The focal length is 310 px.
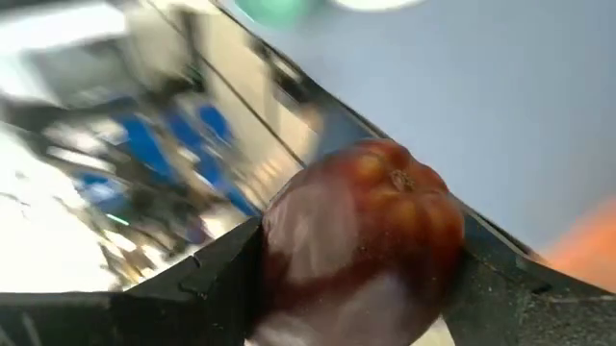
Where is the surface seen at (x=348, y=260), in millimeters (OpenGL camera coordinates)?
(9, -20, -72)

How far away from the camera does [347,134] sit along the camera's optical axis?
38.7 centimetres

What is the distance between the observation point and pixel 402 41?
266 millimetres

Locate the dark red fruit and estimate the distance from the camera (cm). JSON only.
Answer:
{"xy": [361, 240], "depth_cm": 7.2}

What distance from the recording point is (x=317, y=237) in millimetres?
77

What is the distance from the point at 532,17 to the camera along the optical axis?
7.26 inches

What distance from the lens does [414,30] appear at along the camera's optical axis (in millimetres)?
252

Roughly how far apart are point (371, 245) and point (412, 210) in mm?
14

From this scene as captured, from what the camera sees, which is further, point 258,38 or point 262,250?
point 258,38

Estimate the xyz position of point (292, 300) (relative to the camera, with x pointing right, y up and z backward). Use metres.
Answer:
(-0.004, -0.031, -0.077)

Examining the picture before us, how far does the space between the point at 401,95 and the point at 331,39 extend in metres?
0.11

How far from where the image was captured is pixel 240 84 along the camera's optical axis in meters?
0.59

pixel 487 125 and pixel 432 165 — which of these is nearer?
pixel 487 125

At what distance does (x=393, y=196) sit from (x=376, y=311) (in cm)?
2.8

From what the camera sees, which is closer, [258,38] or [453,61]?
[453,61]

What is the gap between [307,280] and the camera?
0.08m

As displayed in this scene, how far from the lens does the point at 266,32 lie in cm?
43.9

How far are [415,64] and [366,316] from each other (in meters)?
0.24
